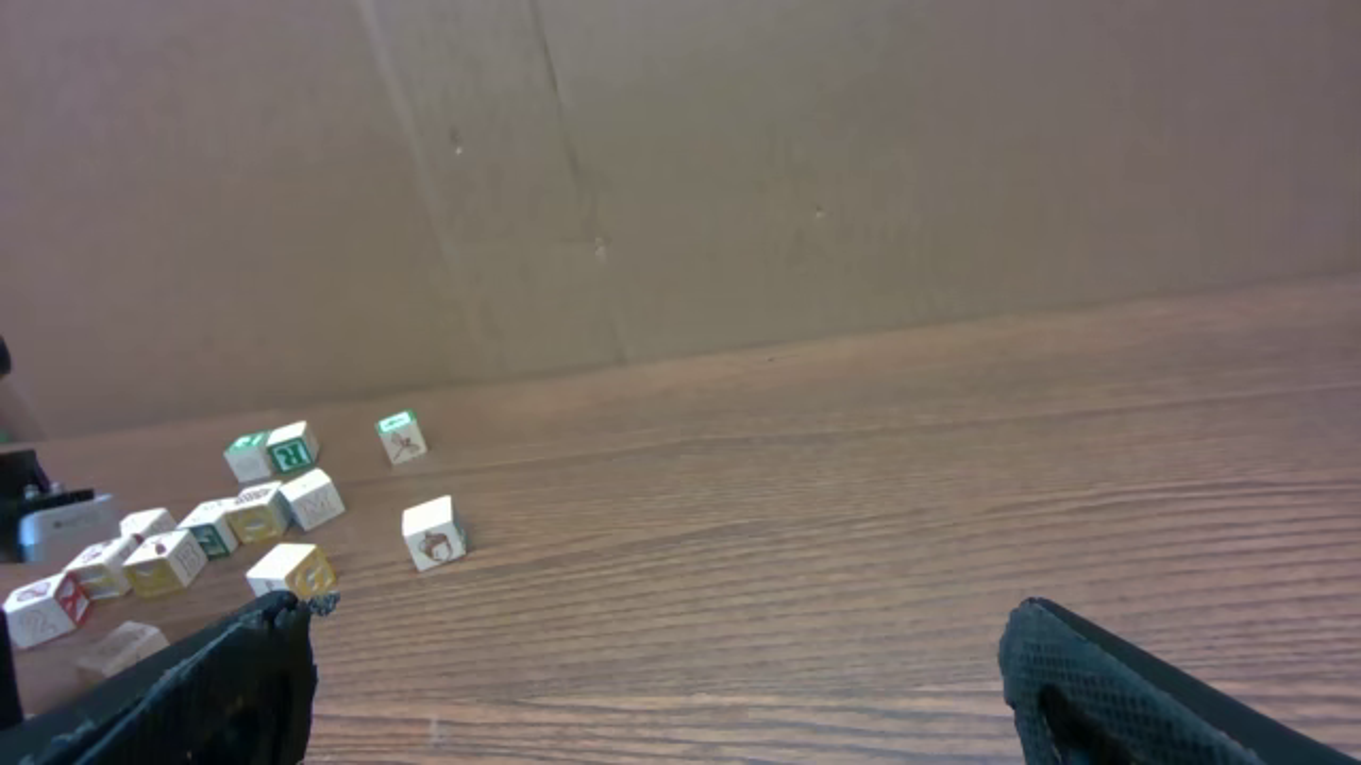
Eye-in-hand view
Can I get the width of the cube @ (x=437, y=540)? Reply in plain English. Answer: The cube @ (x=437, y=540) measures 33 millimeters across.
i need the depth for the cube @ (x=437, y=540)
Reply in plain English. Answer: Along the camera's viewing axis, the cube @ (x=437, y=540) is 421 millimeters out.
